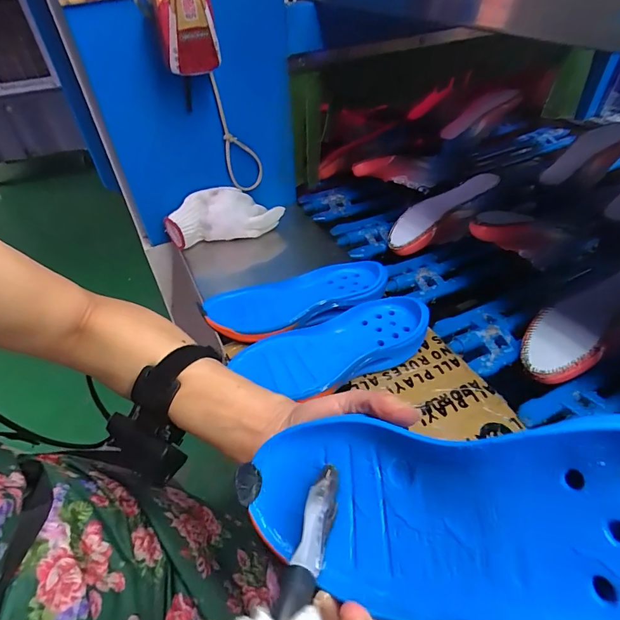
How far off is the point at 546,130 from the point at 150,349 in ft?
3.577

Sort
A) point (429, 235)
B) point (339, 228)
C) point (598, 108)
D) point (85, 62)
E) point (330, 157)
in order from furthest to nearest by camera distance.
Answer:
point (598, 108) → point (330, 157) → point (339, 228) → point (429, 235) → point (85, 62)

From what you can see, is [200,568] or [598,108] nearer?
[200,568]

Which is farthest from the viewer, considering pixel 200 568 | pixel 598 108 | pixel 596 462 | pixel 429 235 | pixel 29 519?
pixel 598 108

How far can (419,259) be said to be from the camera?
66.2cm

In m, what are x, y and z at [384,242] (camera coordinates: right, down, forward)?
(0.131, -0.120, 0.699)

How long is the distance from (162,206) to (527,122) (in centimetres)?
96.9

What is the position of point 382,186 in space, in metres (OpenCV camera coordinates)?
(0.149, -0.254, 0.808)

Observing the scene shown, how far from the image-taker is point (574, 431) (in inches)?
5.96

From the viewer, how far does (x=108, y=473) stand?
37.6 cm

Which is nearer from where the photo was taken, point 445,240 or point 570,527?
point 570,527

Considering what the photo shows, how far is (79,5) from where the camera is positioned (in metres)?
0.437

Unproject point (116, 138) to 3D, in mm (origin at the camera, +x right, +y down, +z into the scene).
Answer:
(-281, -249, 552)

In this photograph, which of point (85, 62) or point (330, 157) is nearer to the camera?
point (85, 62)

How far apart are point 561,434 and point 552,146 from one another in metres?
1.044

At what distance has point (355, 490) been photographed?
0.226 meters

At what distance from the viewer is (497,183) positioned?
0.673 m

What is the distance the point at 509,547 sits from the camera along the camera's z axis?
0.167 m

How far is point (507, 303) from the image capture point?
23.25 inches

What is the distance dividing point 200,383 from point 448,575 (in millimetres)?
201

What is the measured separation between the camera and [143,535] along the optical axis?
347 millimetres

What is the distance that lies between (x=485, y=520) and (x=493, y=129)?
39.50 inches

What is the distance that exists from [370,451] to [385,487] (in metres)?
0.019
